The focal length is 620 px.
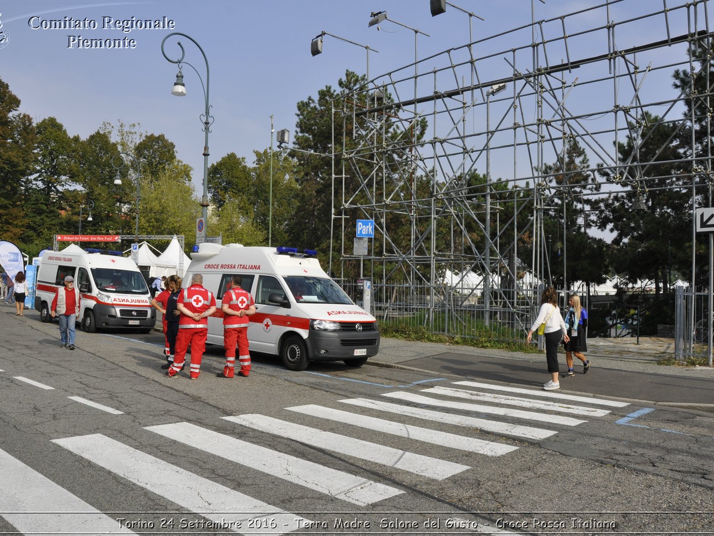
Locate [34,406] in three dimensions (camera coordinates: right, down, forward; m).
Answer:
(-3.97, 1.70, 7.71)

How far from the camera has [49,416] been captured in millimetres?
7190

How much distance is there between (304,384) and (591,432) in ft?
15.1

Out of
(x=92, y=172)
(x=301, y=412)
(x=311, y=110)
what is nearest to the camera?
(x=301, y=412)

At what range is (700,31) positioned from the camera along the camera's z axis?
44.4 ft

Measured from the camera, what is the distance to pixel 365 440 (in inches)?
253

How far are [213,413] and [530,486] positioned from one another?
4.07 m

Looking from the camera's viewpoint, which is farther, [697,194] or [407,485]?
[697,194]

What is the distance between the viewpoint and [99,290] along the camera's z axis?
58.4 ft

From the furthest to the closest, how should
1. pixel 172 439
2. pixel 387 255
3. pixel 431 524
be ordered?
pixel 387 255, pixel 172 439, pixel 431 524

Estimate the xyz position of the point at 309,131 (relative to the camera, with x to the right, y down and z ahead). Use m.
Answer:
(-2.87, -8.18, 37.46)

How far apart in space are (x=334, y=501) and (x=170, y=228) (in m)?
47.7

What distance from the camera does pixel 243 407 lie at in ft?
26.2

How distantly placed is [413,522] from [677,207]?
21400mm

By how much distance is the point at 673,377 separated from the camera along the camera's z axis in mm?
11114

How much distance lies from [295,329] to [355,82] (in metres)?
25.7

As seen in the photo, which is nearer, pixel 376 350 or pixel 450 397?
pixel 450 397

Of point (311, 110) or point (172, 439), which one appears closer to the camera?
point (172, 439)

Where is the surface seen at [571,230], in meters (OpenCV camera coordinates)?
(9.44, -1.66, 27.20)

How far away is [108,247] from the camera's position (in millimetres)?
57589

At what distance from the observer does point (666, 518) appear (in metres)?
4.37

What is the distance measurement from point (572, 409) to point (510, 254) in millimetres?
14118

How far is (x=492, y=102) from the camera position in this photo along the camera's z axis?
17.6 metres
